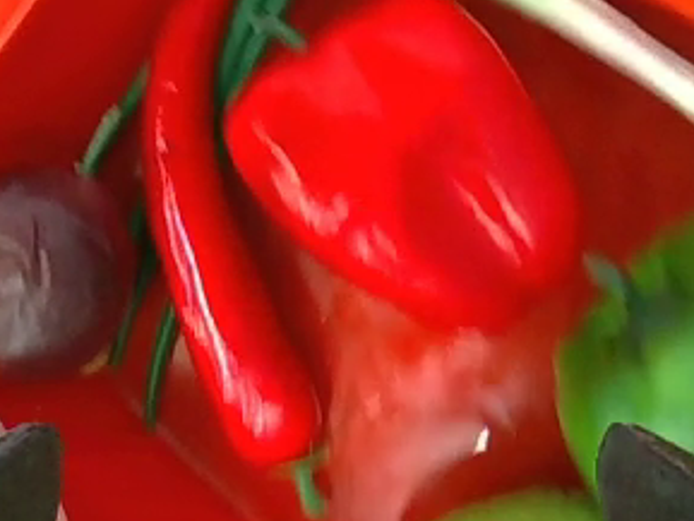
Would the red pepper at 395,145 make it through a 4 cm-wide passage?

No.

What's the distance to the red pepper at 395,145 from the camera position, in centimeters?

22.4

